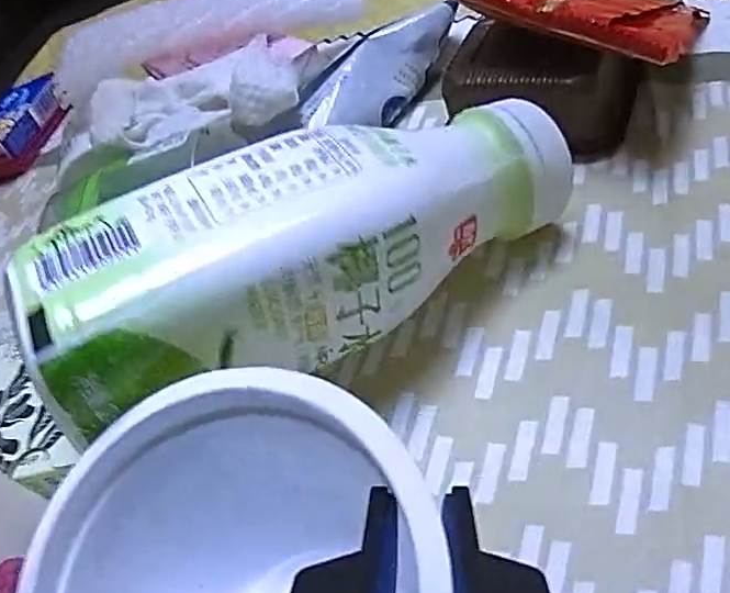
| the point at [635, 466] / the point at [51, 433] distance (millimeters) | 159 |
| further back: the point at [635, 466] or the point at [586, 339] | point at [586, 339] |
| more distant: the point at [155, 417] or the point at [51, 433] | point at [51, 433] |
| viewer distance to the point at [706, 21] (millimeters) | 243 |
